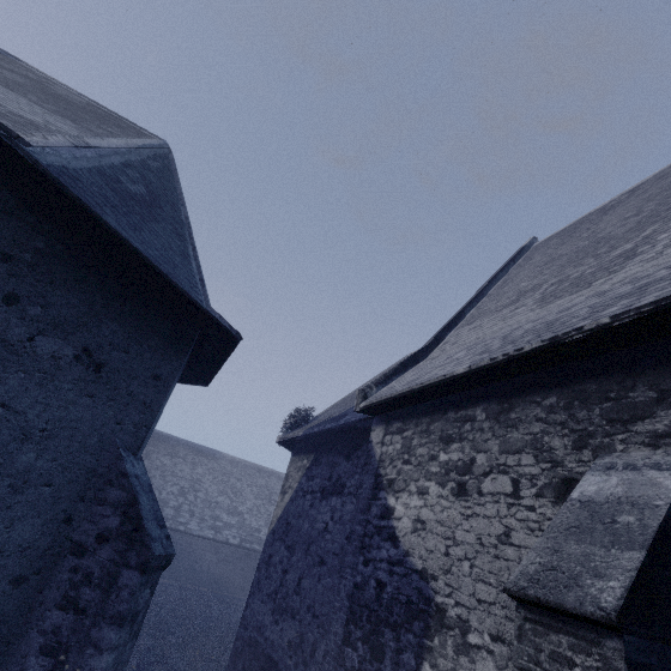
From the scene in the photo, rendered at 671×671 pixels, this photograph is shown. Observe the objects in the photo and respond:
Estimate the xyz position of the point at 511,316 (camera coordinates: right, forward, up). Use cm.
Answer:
(295, 639, 31)

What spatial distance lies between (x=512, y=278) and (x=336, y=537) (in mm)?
6924

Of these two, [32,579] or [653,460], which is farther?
[32,579]

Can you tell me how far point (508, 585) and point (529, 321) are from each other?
3612 mm

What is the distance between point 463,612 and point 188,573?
28.1 metres

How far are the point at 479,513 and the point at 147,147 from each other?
8.68 metres

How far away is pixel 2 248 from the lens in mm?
4169

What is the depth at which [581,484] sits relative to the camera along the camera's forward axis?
3.00m

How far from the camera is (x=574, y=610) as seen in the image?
2029 mm

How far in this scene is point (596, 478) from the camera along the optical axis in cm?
297

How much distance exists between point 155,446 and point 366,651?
3153 centimetres

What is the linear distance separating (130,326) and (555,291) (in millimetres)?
6384

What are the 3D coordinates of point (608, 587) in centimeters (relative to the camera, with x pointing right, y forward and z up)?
(144, 204, -133)

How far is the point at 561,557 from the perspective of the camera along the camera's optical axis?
2.40 meters

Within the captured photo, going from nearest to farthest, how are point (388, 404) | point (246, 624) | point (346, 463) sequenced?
point (388, 404) → point (346, 463) → point (246, 624)

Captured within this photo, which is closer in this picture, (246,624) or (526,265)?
(526,265)

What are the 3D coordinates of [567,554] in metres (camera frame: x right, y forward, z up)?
(1.45, 2.40, -1.36)

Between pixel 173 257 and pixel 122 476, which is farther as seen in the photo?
pixel 173 257

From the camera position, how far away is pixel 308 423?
12.4 metres

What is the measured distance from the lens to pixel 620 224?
6667mm

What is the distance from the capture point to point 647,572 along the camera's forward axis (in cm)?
206

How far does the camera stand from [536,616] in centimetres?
228

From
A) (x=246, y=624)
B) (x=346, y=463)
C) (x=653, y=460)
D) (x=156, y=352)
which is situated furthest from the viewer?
(x=246, y=624)
